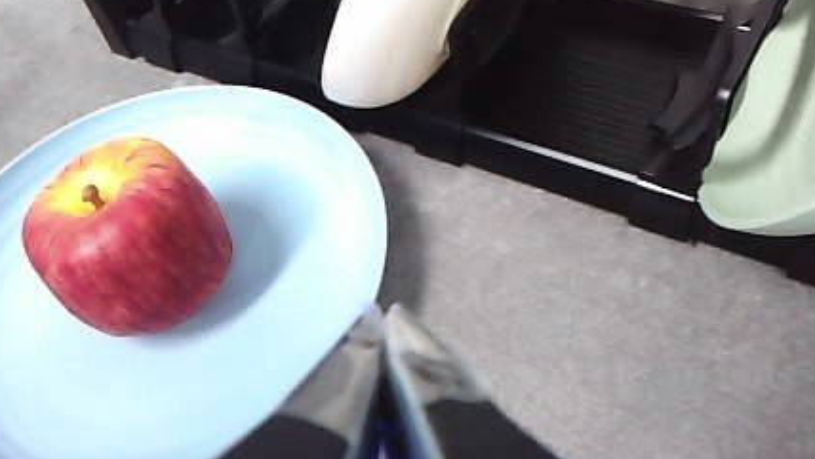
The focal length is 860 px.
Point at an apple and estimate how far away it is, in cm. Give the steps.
Position in the image: (128, 237)
Endpoints: (61, 171), (198, 309)
Size in the image = √((198 − 61)² + (309 − 171)²) = 194 px
True size ≈ 7.3 cm
Depth = focal length × true size ÷ size in the image = 860 × 7.3 ÷ 194 = 32.4 cm
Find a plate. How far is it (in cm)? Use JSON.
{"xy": [294, 191], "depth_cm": 37.8}
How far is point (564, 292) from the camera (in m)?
0.33
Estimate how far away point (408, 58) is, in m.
0.30
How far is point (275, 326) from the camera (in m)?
0.34
